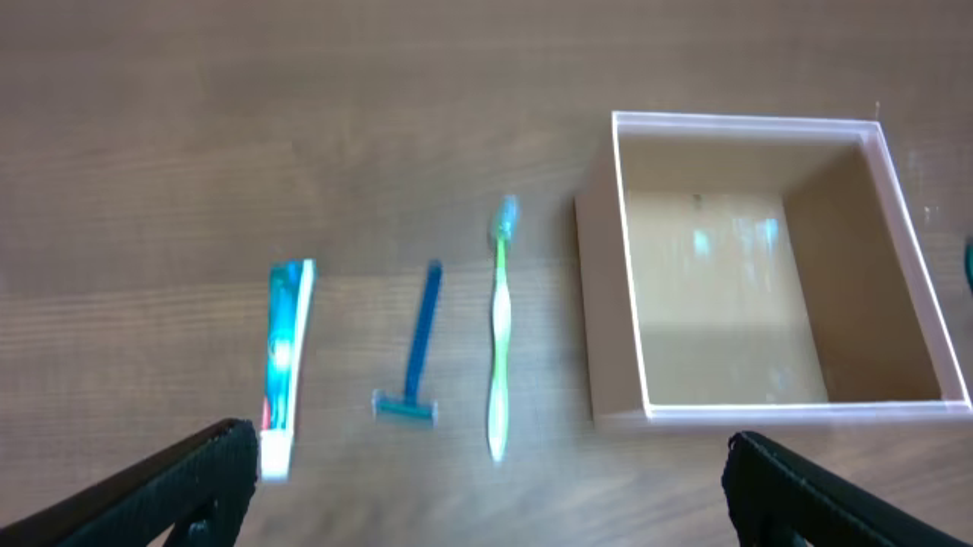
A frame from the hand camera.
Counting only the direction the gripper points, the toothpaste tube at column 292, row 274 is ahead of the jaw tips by two hundred fifty-four millimetres.
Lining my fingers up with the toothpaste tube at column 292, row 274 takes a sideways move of one hundred forty-three millimetres to the left.
